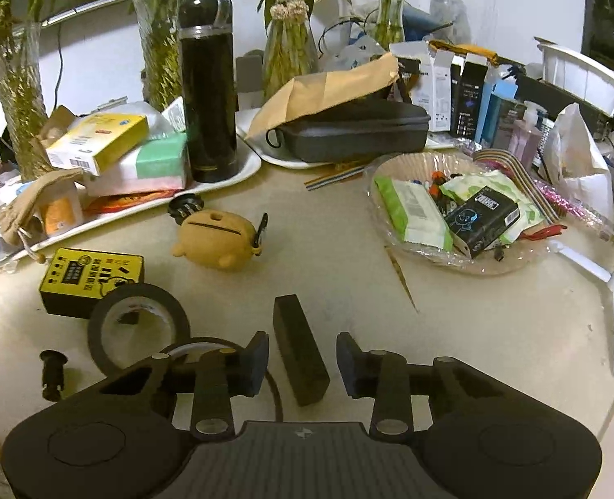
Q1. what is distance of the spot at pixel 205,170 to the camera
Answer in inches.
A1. I'd say 14.1 inches.

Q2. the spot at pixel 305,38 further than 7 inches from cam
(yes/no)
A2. Yes.

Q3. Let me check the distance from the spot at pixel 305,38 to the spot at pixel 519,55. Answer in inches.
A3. I'd say 38.0 inches.

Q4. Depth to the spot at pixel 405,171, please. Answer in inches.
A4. About 14.7 inches.

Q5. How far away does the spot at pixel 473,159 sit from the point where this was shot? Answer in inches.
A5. Estimated at 16.2 inches.

